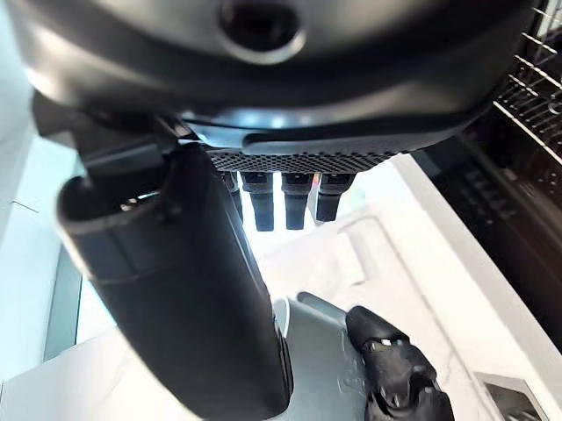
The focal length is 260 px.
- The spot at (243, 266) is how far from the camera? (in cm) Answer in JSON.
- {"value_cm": 7.1}
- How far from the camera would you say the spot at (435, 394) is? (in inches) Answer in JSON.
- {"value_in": 4.8}
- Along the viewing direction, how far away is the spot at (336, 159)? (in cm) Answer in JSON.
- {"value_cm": 8.6}
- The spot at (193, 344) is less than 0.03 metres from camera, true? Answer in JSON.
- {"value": false}
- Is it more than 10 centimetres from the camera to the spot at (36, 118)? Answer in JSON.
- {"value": false}
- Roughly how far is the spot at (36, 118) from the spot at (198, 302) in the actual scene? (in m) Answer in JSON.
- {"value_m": 0.048}
